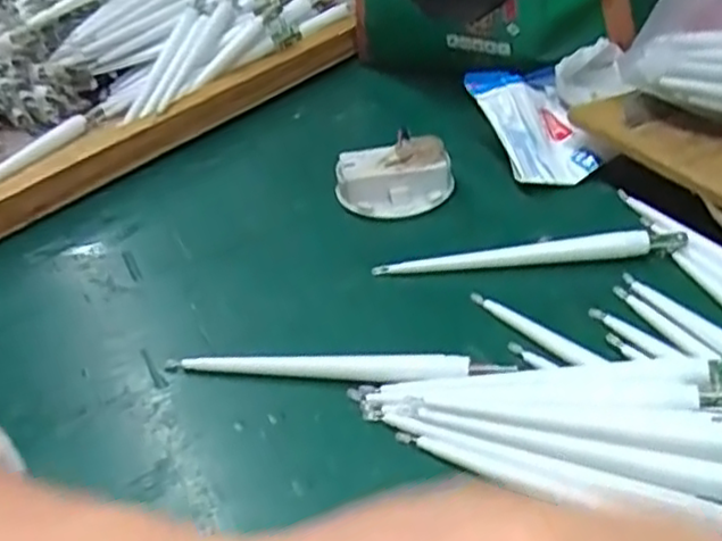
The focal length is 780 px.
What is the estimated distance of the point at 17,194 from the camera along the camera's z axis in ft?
1.395

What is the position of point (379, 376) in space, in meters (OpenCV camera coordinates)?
(0.007, 0.042, 0.304)

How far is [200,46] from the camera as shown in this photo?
539 mm

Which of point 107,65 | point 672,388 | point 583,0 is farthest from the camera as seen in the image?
point 107,65

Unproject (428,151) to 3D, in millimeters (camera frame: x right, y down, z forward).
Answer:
(36, -64, 417)

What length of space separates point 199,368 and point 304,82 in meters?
0.292

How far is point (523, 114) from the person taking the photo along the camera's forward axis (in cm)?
43.6

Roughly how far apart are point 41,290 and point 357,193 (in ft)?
0.540

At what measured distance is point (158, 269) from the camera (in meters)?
0.391

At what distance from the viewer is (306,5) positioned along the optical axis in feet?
1.990

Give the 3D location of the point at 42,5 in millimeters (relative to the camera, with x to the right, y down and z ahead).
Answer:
(-219, -183, 546)

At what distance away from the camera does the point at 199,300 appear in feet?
1.206

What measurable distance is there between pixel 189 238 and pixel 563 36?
271 millimetres

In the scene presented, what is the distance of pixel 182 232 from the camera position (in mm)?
419

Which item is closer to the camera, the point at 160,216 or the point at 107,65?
the point at 160,216

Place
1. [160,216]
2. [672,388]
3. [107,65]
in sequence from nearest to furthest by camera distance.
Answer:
[672,388] → [160,216] → [107,65]

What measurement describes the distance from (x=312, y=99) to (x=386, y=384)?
295mm

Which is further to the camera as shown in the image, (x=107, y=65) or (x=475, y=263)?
(x=107, y=65)

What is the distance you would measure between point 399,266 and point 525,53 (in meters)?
0.217

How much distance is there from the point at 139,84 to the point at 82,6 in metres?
0.072

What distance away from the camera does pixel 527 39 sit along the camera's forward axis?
19.48 inches

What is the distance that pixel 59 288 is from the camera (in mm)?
390

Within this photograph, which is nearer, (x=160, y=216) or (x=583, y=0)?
(x=160, y=216)
